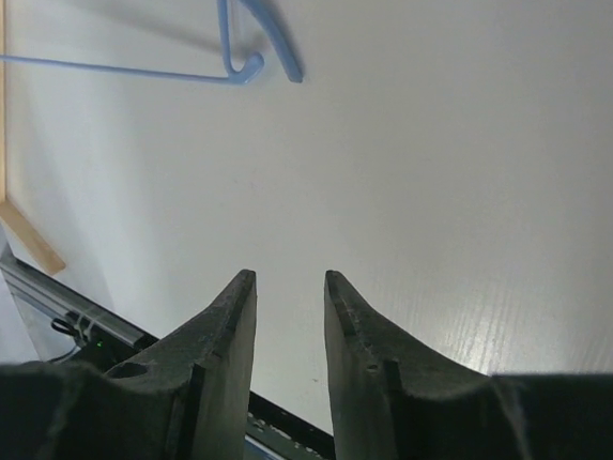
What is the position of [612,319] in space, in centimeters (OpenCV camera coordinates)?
(16.7, 4.9, 25.4)

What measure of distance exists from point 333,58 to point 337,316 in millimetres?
209

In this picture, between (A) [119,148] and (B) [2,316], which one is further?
(B) [2,316]

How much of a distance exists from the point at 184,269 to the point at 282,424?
203 millimetres

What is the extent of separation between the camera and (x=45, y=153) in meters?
0.526

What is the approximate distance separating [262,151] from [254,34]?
3.19 inches

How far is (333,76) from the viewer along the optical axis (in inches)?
10.99

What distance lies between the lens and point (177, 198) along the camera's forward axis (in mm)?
424

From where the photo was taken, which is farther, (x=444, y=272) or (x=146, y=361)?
(x=444, y=272)

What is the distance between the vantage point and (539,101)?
0.225 metres

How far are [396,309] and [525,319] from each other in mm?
87

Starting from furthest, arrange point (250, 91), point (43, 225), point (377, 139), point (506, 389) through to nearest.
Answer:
point (43, 225), point (250, 91), point (377, 139), point (506, 389)

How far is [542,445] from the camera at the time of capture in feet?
0.101

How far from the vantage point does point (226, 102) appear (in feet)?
1.104

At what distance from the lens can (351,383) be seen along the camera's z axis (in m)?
0.080

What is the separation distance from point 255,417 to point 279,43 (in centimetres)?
41.6

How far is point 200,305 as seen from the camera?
488 millimetres

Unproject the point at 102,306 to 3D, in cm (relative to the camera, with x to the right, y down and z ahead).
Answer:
(-28.6, 10.7, 63.6)

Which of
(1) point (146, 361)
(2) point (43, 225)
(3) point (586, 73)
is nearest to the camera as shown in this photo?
(1) point (146, 361)

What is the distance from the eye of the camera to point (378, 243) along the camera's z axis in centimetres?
31.9

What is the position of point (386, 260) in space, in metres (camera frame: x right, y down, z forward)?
(0.055, 0.021, 0.322)

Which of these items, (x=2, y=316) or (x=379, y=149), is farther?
(x=2, y=316)

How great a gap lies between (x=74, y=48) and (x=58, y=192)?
208mm
